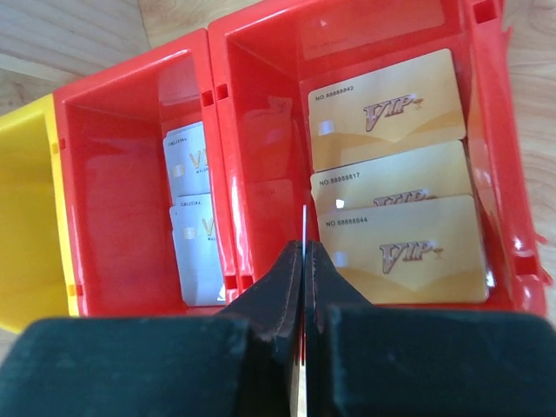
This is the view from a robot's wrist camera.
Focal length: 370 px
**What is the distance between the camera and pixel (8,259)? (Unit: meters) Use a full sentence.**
Pixel (8,259) is at a depth of 0.305 meters.

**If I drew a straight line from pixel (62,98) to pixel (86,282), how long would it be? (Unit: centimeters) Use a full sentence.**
From pixel (62,98) to pixel (86,282) it is 11.2 centimeters.

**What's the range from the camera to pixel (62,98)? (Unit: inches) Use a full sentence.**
The camera sees pixel (62,98) at a depth of 9.2 inches.

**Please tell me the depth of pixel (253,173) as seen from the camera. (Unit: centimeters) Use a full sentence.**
Pixel (253,173) appears at a camera distance of 17.9 centimeters.

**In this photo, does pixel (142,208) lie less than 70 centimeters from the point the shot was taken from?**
Yep.

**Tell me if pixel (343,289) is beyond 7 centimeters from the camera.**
Yep.

